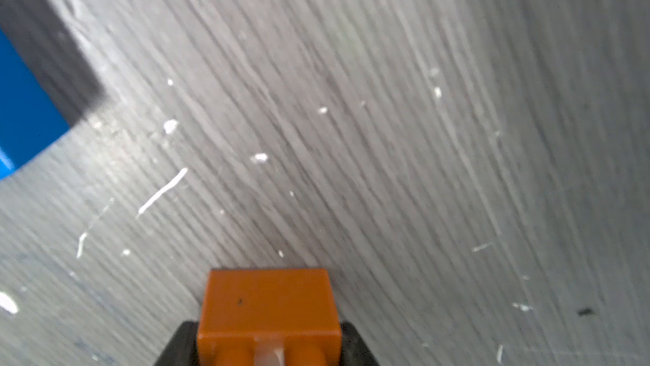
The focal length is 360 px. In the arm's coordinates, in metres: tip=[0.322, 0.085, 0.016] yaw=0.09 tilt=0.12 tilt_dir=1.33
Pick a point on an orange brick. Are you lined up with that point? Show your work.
Orange brick: at (271, 322)
Spot straight below the gripper: (282, 338)
Error right in the image ≈ -0.003 m
Error up in the image ≈ 0.016 m
Image right, in the arm's axes = (cos(yaw), sin(yaw)) = (cos(0.09), sin(0.09)) = (0.996, 0.090)
Image up, in the arm's axes = (-sin(yaw), cos(yaw)) = (-0.090, 0.996)
Move = error right × image right + error up × image up = -0.003 × (0.996, 0.090) + 0.016 × (-0.090, 0.996) = (-0.004, 0.016) m
New position = tip + move = (0.322, 0.085) + (-0.004, 0.016) = (0.318, 0.101) m
Length of the move = √((-0.004)² + 0.016²) = 0.016 m
Lined up (within 0.02 m)? 0.016 < 0.02, so yes
